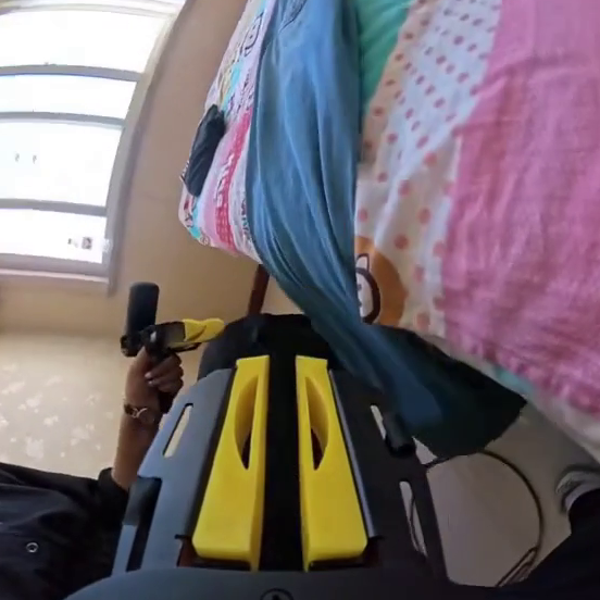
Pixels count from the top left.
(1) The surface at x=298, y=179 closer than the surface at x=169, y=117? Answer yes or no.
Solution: Yes
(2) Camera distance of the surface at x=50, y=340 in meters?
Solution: 1.22 meters
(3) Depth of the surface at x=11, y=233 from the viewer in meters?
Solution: 1.24 meters
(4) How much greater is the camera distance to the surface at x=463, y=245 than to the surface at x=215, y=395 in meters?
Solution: 0.04 meters
